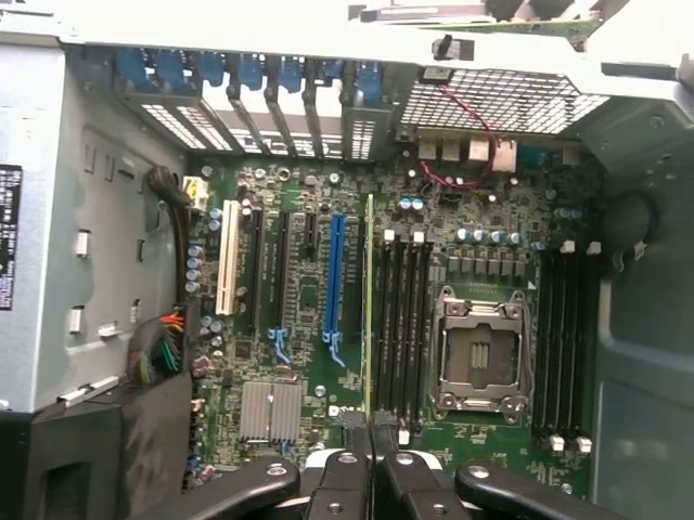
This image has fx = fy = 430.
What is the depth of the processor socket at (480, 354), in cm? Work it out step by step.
Physical size ~ 8.3 cm
Endpoints: (476, 410), (484, 301)
Size in pixels = sqrt((484 - 476)**2 + (410 - 301)**2) = 109 px
Distance = focal length * physical size / size in pixels = 430 * 8.3 / 109 = 32.7 cm
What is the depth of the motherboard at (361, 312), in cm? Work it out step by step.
Physical size ~ 30.0 cm
Endpoints: (201, 306), (589, 322)
Size in pixels = sqrt((589 - 201)**2 + (322 - 306)**2) = 388 px
Distance = focal length * physical size / size in pixels = 430 * 30.0 / 388 = 33.2 cm
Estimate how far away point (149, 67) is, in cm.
22.1
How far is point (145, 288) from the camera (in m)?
0.283
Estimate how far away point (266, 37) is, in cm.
18.4
